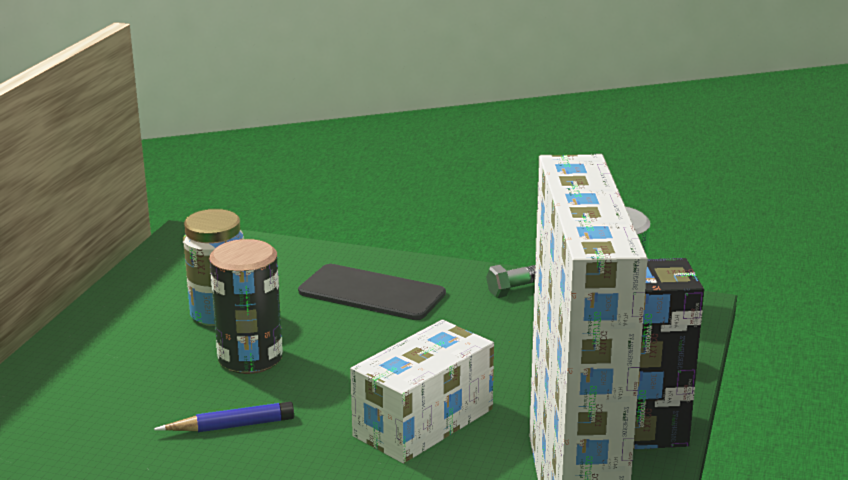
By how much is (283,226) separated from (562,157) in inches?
83.63

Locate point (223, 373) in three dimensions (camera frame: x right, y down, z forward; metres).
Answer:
(-0.201, 0.134, 1.336)

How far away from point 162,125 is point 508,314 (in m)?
2.446

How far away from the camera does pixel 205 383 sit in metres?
1.319

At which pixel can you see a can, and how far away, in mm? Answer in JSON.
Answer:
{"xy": [246, 305], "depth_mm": 1298}

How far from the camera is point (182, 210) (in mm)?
3270

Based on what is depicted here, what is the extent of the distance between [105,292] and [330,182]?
1.945 meters

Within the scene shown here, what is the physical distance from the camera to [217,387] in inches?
51.66

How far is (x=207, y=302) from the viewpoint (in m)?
1.406

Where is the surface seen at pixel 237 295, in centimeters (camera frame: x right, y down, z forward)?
(-18.1, 5.4, 129.3)

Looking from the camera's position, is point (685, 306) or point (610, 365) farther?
point (685, 306)

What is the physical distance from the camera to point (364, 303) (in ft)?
4.771

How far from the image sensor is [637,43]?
4.054 metres

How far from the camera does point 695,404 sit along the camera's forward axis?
1.281 meters

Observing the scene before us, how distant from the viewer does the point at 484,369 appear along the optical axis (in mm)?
1244

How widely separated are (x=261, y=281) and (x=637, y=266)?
0.472m

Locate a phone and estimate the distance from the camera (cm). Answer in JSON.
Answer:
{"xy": [372, 291], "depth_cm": 147.9}

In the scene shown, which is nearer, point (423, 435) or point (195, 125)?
point (423, 435)

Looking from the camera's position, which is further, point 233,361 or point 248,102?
point 248,102
